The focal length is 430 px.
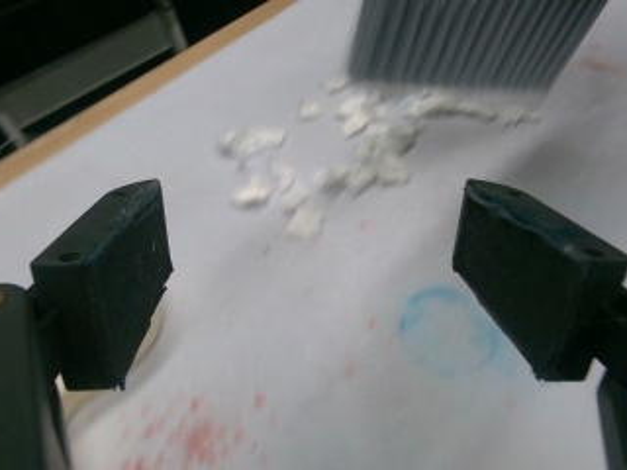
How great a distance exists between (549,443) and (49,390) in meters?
0.19

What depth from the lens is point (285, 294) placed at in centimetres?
24.5

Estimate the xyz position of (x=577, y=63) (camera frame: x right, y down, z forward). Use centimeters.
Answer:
(21.6, -14.1, 35.9)

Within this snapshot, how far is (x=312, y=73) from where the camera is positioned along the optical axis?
16.83 inches

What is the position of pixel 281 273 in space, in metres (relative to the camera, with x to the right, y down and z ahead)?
(-0.020, 0.023, 0.256)

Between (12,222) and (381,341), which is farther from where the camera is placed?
(12,222)

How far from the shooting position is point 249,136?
14.40 inches

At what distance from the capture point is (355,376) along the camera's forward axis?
0.673 ft

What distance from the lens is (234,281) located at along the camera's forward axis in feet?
0.84

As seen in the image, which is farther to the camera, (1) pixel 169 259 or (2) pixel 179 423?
(2) pixel 179 423

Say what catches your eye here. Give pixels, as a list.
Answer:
- bristles (471,40)

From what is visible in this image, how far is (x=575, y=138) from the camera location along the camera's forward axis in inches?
11.68

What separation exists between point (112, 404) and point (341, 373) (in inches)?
4.70

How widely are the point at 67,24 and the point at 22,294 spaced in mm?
1782

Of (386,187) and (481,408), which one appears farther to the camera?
(386,187)

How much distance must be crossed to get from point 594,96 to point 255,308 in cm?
29.4

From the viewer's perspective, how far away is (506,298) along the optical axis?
9.3cm

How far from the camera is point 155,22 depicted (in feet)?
5.58
